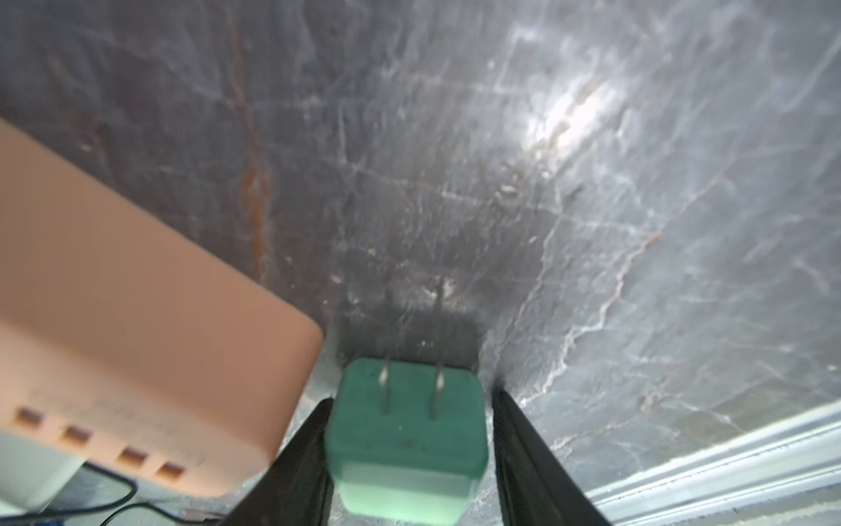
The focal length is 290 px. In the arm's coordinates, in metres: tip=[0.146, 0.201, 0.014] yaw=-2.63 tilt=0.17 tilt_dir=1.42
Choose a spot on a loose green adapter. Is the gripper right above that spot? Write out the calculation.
Loose green adapter: at (405, 437)
Spot straight below the gripper: (415, 422)
Offset right in the picture ~ -0.001 m
Offset up in the picture ~ 0.019 m (measured parallel to the ground, though from here the point appears below the landing spot)
Picture right, in the arm's axes = (cos(yaw), sin(yaw)) = (cos(-2.63), sin(-2.63)) = (-0.872, -0.490)
Picture up, in the arm's axes = (-sin(yaw), cos(yaw)) = (0.490, -0.872)
Move = offset right * picture right + offset up * picture up = -0.001 * (-0.872, -0.490) + 0.019 * (0.490, -0.872) = (0.010, -0.016) m
New position = tip + move = (0.146, 0.201) + (0.010, -0.016) = (0.156, 0.185) m
Length of the move = sqrt(0.010**2 + (-0.016)**2) = 0.019 m
Lined up (within 0.02 m)? 0.019 < 0.02, so yes
